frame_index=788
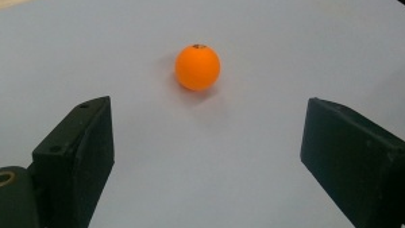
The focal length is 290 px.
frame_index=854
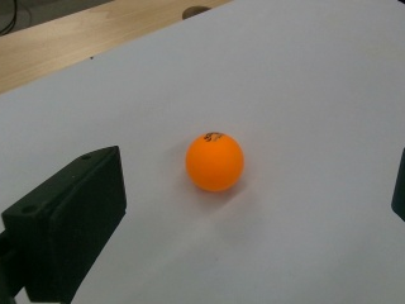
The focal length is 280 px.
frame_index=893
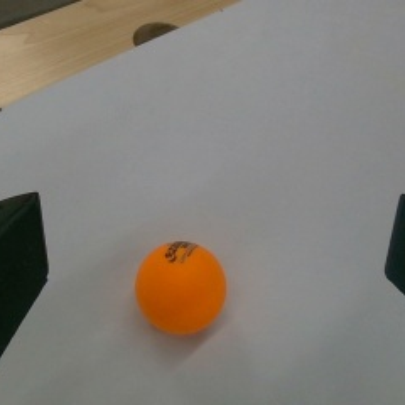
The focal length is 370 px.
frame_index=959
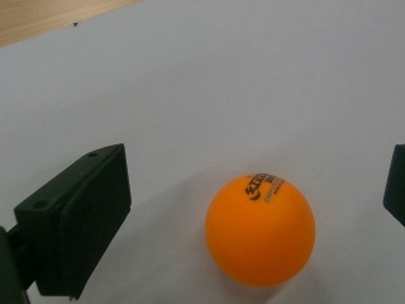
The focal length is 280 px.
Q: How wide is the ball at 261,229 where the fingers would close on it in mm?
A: 38 mm
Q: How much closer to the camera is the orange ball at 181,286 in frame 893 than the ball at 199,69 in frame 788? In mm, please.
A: 98 mm
